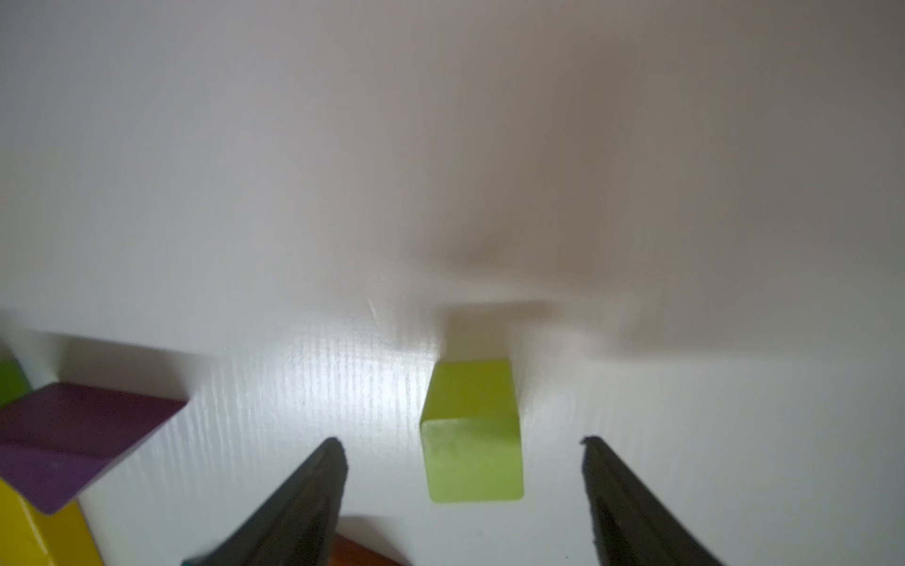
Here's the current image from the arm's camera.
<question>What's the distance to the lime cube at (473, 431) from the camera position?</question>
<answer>9.6cm</answer>
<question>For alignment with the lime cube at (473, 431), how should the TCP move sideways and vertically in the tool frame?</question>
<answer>0.4cm right, 0.6cm up</answer>
